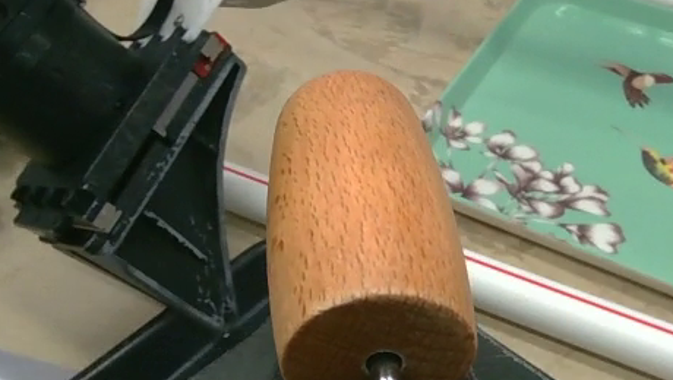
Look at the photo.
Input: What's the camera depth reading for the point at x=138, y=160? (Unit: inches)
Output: 9.6 in.
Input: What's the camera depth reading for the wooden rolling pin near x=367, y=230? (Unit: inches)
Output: 3.4 in.
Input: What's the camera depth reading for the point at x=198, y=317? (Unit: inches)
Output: 10.9 in.
